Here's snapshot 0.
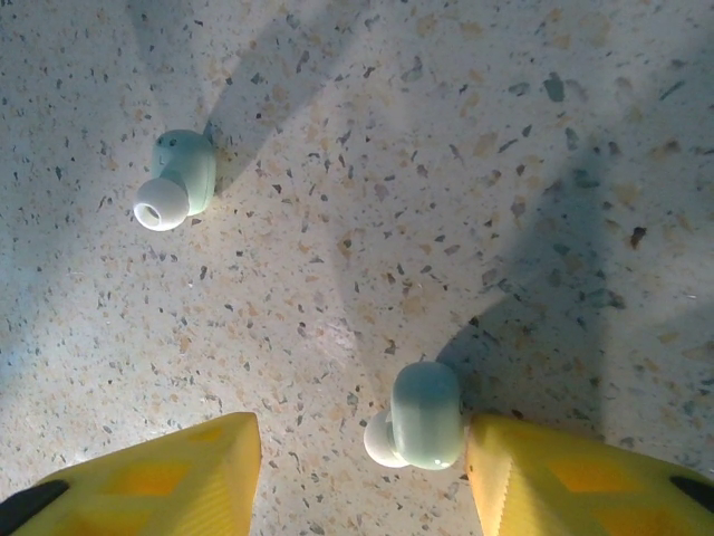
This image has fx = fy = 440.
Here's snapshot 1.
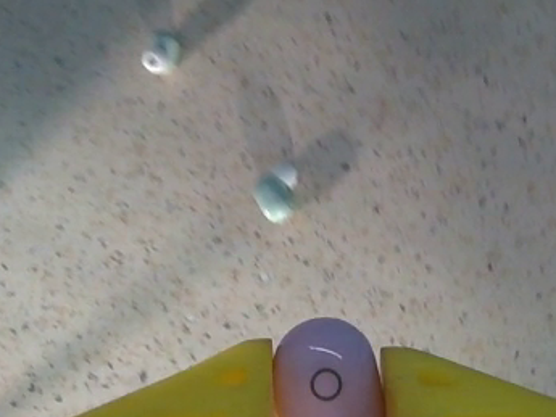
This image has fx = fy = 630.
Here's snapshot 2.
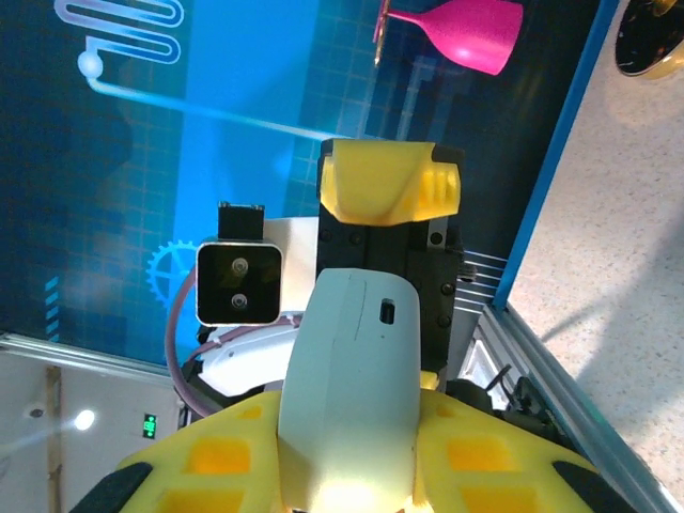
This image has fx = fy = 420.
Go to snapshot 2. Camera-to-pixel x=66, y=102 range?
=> 69.1 cm
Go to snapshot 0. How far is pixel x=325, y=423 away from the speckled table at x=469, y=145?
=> 7.5 cm
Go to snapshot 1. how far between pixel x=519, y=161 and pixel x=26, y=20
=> 28.4 cm
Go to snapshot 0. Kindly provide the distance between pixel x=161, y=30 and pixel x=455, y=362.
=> 11.6 cm
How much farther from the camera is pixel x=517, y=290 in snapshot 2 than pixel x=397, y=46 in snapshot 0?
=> 58.1 cm
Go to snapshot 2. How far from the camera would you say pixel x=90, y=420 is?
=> 330.9 cm
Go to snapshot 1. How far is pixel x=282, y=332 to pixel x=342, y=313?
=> 2.9 cm
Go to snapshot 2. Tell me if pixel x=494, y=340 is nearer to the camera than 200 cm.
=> Yes
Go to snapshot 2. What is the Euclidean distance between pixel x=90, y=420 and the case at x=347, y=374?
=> 401.2 cm
